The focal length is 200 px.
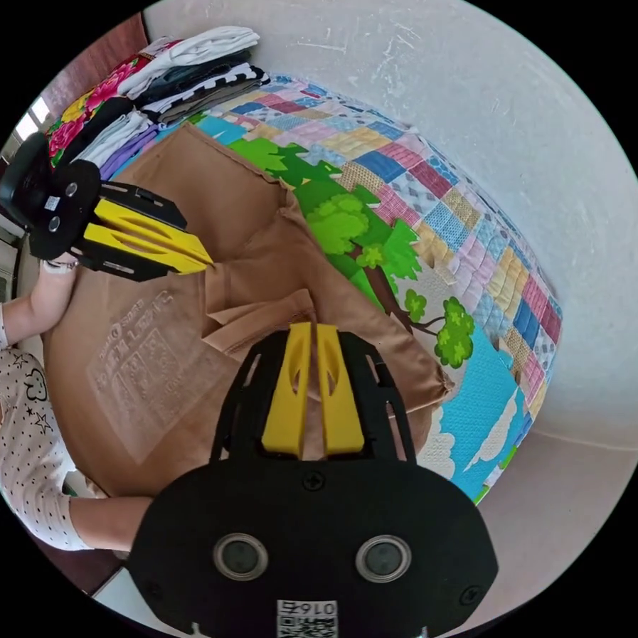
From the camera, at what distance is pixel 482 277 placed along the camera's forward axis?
0.927ft

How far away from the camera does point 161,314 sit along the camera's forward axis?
21.2 cm

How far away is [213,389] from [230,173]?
0.33 metres

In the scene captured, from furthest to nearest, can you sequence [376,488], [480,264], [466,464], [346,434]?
[480,264], [466,464], [346,434], [376,488]

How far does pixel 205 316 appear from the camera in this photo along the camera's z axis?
21.5 cm

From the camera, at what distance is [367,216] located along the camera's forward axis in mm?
269

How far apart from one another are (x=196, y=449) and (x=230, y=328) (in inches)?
6.06

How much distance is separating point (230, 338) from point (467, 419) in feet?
1.07

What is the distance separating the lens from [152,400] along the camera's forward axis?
189mm

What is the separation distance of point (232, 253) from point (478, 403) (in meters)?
0.39

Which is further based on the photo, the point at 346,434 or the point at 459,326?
the point at 459,326

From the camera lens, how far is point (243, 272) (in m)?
0.22

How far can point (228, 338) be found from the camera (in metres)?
0.21

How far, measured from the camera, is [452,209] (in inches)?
11.91

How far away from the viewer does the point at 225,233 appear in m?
0.24

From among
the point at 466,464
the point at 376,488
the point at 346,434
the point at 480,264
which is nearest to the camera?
the point at 376,488

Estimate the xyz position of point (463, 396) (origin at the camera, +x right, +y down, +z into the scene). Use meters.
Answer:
(0.198, 0.103, 0.219)

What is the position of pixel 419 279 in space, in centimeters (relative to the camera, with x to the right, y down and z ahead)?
(13.9, -5.6, 25.4)

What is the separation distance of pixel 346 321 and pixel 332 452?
6.66 inches

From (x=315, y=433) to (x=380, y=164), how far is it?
44.0 cm

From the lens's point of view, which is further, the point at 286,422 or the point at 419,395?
the point at 419,395

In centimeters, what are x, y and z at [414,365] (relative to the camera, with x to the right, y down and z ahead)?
(11.0, 5.3, 21.2)

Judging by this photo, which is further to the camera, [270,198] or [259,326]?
[270,198]
